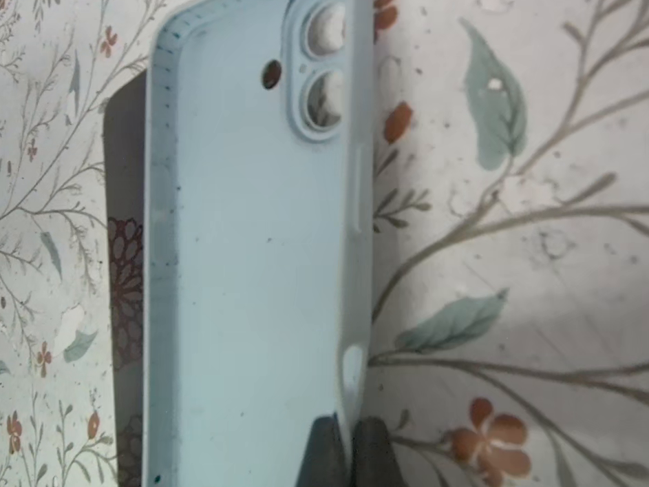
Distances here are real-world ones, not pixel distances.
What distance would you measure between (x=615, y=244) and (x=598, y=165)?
0.53 inches

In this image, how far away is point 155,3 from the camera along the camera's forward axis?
181mm

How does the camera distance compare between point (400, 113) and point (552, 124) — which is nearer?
point (552, 124)

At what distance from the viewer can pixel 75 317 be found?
8.41 inches

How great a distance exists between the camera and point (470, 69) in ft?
0.315

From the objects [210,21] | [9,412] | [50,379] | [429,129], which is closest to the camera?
[429,129]

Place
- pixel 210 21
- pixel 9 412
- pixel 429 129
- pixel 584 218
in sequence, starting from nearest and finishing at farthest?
pixel 584 218
pixel 429 129
pixel 210 21
pixel 9 412

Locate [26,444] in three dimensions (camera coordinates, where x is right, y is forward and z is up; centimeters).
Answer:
(-14.0, 24.0, -8.6)

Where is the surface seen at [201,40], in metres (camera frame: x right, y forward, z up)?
(-0.037, 0.138, 0.059)

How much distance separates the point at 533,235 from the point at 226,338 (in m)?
0.083

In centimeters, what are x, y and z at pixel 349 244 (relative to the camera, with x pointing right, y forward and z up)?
(0.6, 10.0, 0.0)

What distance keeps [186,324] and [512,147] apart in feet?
0.333

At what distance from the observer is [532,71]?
0.287 ft

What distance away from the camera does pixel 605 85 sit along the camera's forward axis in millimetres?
79

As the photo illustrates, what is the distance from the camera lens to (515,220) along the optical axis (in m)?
0.090

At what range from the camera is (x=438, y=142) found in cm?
10.1

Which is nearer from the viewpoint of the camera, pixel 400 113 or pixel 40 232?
pixel 400 113

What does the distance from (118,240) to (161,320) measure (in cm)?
4.0

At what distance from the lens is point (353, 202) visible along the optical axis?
10.0 centimetres

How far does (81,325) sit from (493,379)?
179 mm

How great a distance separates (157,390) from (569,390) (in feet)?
0.358

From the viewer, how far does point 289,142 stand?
11.7cm

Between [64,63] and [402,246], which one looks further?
[64,63]
